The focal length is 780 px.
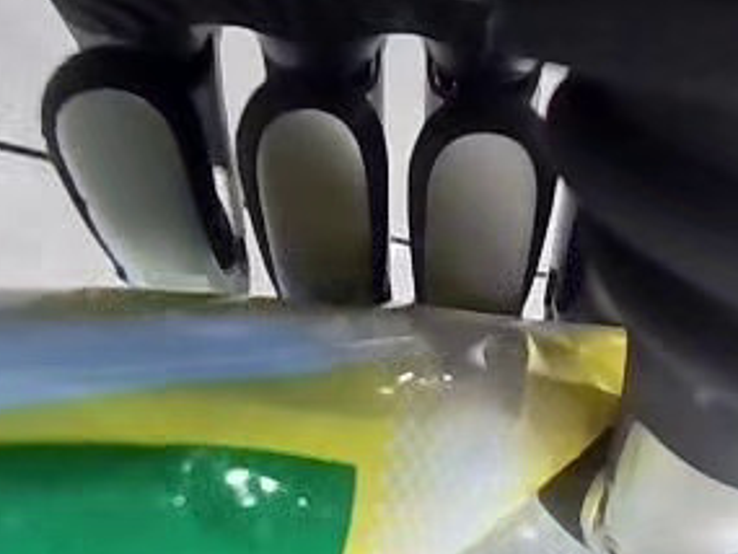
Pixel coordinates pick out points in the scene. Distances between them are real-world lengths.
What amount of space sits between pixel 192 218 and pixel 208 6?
28 mm

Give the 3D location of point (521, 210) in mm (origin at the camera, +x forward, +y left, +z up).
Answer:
(105, -21, 9)

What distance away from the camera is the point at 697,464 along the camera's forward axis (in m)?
0.08

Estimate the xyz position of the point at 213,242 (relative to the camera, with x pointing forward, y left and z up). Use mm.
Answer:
(108, 21, 4)

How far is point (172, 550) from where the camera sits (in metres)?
0.06

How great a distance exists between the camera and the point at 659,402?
81 mm

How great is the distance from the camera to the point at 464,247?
0.362 ft

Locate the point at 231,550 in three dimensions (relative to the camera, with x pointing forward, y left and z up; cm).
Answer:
(6.8, 1.2, -2.4)

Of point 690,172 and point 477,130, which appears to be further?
point 477,130

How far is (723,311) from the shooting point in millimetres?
63

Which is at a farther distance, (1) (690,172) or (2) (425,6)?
(2) (425,6)

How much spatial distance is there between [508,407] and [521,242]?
24 millimetres

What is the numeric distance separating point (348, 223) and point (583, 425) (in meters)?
0.04

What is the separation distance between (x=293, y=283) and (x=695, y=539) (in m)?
0.07

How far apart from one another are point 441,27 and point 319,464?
5.0cm

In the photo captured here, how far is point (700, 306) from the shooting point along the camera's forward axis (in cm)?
6.4

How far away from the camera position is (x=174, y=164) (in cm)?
10.0

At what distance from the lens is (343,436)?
80mm

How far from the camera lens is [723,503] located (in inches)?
3.39

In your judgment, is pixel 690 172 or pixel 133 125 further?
pixel 133 125

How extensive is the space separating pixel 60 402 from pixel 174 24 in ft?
0.15
